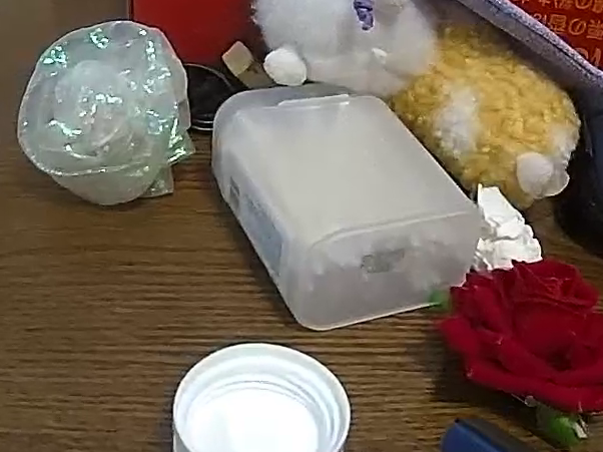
**Let's figure out how wide the frosted plastic box seen at <354, 220> is.**
roughly 6.6 cm

**For this image, determine the depth of the frosted plastic box seen at <354, 220>.**
roughly 21.7 cm

